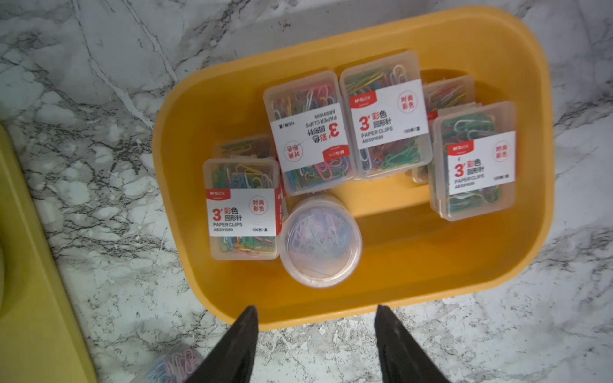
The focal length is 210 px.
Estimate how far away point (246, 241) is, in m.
0.151
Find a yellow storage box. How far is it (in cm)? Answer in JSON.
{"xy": [518, 231], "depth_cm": 14.6}
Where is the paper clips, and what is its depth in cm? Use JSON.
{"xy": [385, 112], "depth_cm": 13.5}
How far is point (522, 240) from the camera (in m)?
0.142
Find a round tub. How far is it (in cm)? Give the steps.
Pixel: (319, 240)
Edges: (292, 210), (347, 278)
Size in the image = sqrt((347 - 292)**2 + (278 - 210)**2) = 87 px
Real size ~ 5.9 cm
Distance from the camera = focal length * real size / size in the image = 210 * 5.9 / 87 = 14.2 cm
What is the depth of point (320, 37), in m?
0.176
